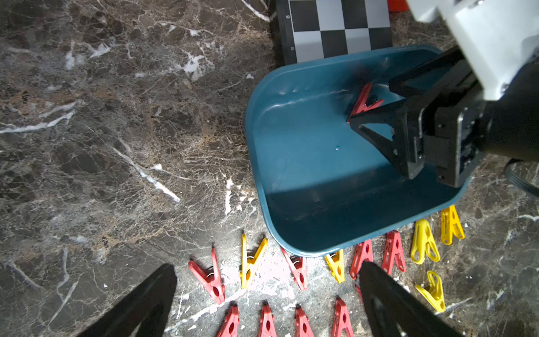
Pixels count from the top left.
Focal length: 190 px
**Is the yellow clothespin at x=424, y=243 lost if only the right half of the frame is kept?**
no

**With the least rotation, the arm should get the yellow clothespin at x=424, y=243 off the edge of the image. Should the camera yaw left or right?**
left

